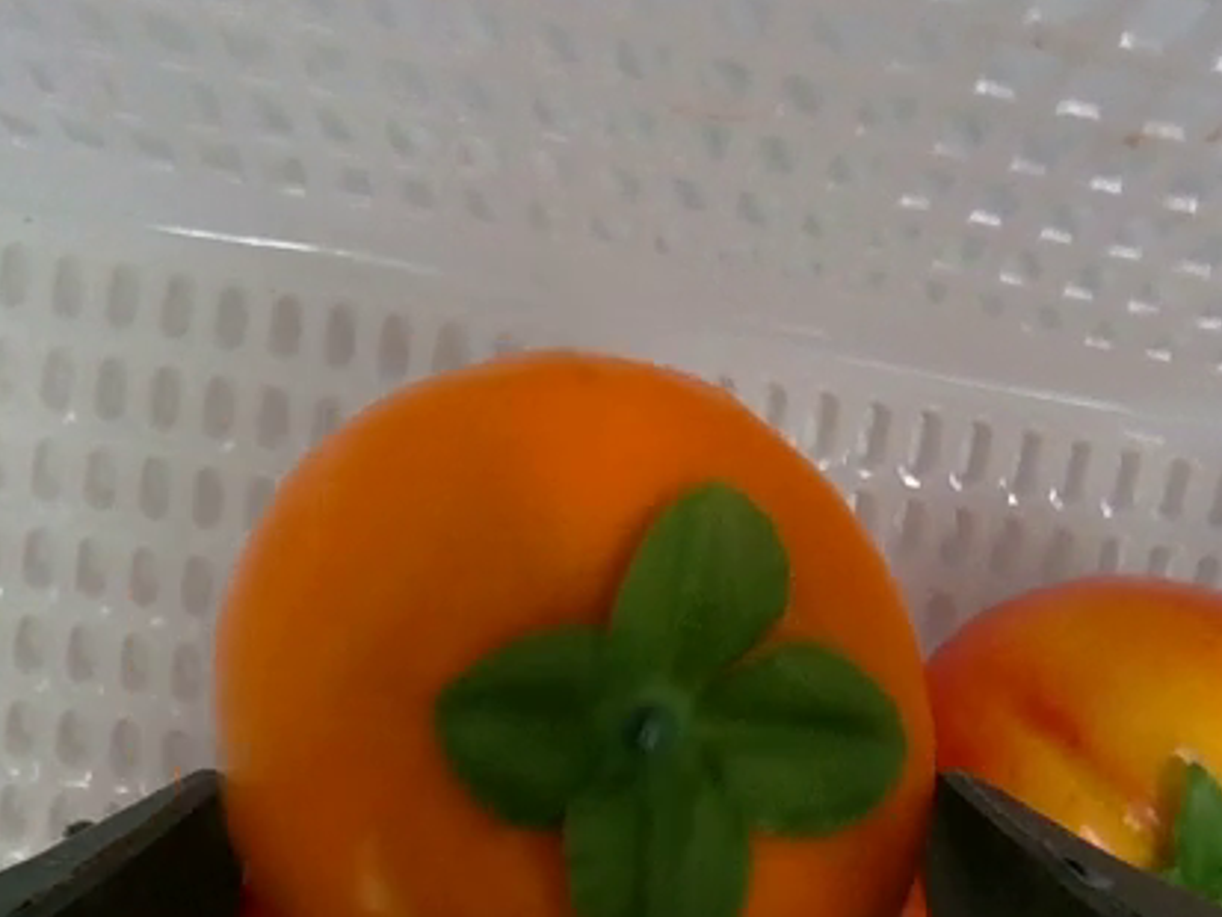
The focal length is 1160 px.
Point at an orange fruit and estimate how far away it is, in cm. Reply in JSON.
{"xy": [471, 519], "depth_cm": 11.4}
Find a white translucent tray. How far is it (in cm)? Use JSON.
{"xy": [1122, 241], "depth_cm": 16.5}
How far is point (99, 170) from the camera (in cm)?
19.0
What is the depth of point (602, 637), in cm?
11.1
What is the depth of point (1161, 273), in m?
0.171
